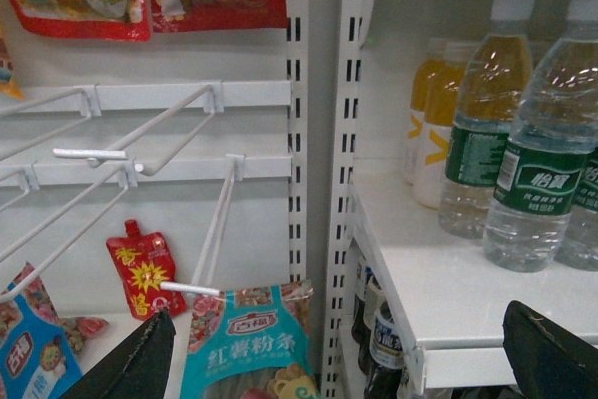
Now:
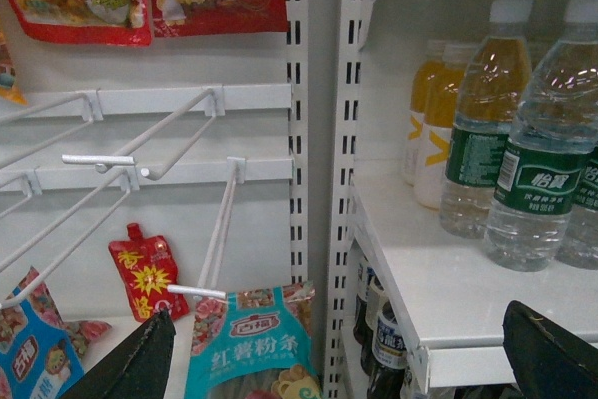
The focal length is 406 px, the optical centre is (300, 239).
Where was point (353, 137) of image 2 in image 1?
[353, 135]
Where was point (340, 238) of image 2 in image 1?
[339, 237]
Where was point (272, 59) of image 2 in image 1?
[272, 56]
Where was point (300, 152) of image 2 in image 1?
[299, 150]
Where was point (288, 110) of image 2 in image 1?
[287, 107]
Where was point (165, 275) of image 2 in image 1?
[163, 272]
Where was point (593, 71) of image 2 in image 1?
[595, 70]
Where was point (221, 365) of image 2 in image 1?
[218, 363]
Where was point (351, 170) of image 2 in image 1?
[350, 168]
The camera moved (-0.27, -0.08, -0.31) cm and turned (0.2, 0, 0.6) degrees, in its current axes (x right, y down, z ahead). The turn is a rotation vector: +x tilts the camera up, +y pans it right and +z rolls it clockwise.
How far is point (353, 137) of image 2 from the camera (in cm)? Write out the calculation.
Match in image 1: (353, 135)
Lens distortion: small
Without the rotation = (353, 135) rotated by (-0.2, 0, -0.6) degrees = (352, 136)
Disparity in x = 352 - 353 = -1 px, too small to triangulate
Depth by eye ~ 57.2 cm
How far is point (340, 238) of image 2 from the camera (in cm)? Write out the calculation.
Match in image 1: (339, 237)
Lens distortion: small
Without the rotation = (339, 237) rotated by (-0.2, 0, -0.6) degrees = (339, 238)
Disparity in x = 339 - 340 = -1 px, too small to triangulate
Depth by eye ~ 65.7 cm
